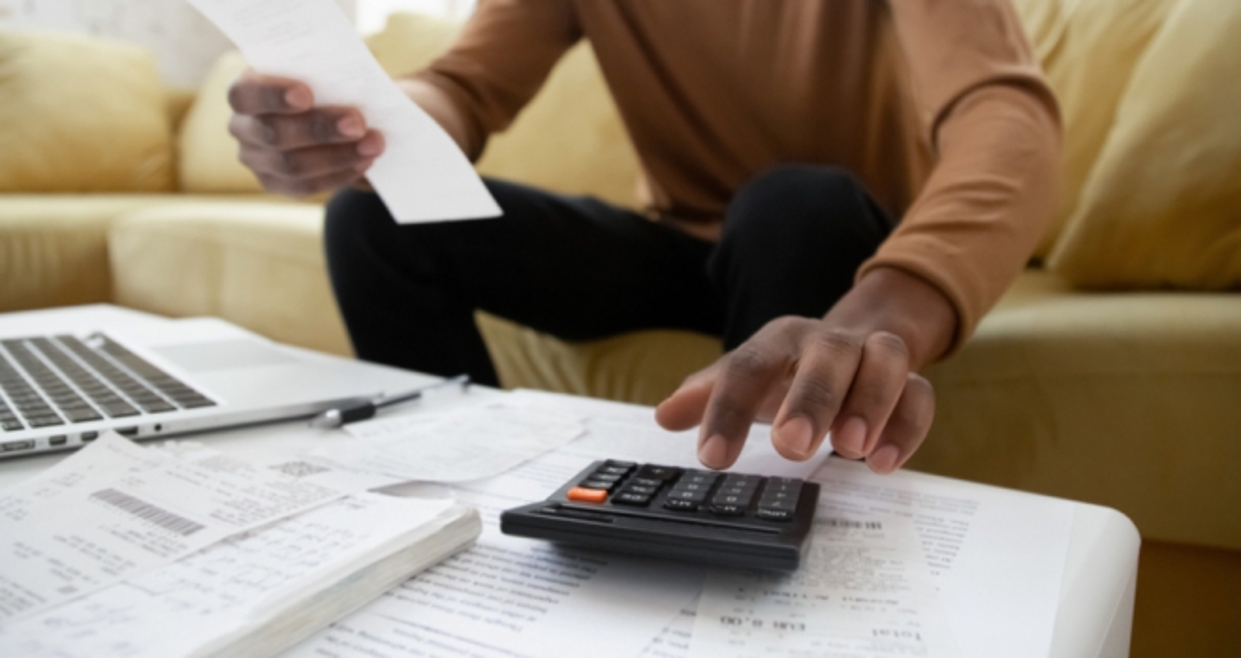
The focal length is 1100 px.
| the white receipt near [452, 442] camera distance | 58.1 cm |
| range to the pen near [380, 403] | 65.1 cm |
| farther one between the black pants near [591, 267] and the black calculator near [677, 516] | The black pants |
